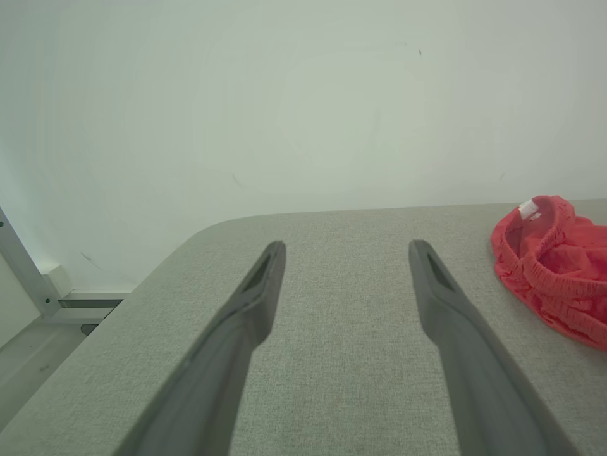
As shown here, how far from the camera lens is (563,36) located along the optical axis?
511 mm

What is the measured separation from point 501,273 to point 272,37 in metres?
0.587

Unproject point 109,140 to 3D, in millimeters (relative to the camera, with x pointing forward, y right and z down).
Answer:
(771, -447, -201)

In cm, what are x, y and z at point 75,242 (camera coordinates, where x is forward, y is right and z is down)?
(91.8, -62.9, 4.1)

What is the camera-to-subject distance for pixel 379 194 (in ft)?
2.287

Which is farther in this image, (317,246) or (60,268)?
(60,268)

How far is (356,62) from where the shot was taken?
60.1cm

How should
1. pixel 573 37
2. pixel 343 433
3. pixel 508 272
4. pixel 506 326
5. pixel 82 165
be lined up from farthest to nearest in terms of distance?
pixel 82 165
pixel 573 37
pixel 508 272
pixel 506 326
pixel 343 433

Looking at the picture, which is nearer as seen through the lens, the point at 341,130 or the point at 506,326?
the point at 506,326

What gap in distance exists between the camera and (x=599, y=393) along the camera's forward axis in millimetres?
187

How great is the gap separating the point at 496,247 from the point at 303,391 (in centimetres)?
24.8

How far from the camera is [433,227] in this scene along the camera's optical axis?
1.386 feet

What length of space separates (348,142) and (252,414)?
558 mm

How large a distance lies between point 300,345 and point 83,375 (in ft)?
0.684

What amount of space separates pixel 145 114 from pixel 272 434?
724 millimetres

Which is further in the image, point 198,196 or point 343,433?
point 198,196

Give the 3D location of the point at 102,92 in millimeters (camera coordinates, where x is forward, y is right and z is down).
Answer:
(729, -438, -296)

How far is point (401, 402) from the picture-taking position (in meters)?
0.217

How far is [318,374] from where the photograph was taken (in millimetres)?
249

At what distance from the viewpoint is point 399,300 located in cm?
29.9

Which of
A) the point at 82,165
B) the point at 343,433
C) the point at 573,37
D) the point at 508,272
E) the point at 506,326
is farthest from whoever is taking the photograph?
the point at 82,165

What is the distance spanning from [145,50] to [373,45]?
463 millimetres

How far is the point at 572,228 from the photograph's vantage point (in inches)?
10.62
